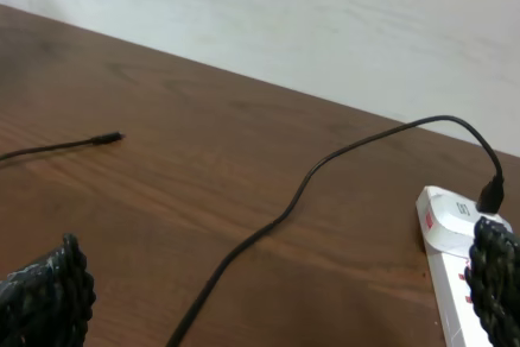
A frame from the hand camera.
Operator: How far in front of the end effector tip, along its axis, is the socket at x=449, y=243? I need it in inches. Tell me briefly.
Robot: 7.3 inches forward.
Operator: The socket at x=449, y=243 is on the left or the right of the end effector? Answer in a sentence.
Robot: That's right.
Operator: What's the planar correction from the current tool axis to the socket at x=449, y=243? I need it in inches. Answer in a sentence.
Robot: It's 5.9 inches right and 5.9 inches down in the gripper's frame.
